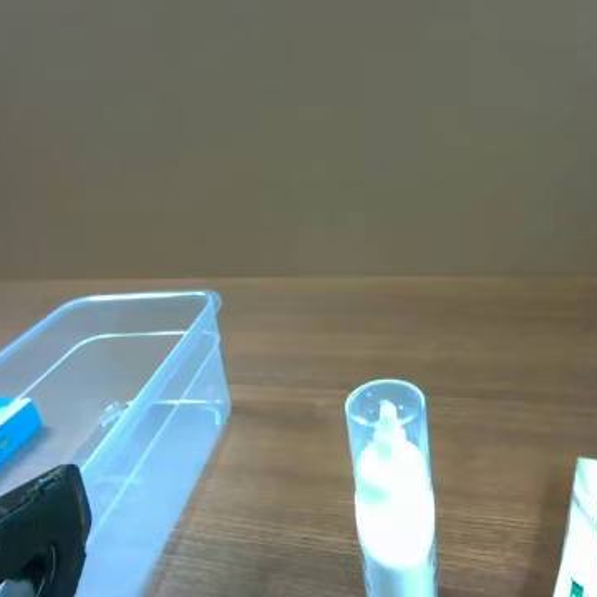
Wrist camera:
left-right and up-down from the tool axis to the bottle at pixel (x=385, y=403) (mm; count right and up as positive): [9, -44]
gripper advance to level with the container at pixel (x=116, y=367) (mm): 293
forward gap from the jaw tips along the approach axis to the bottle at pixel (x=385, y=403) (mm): 88
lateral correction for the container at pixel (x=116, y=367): left
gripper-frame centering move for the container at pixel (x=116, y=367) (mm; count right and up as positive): [-196, -158]
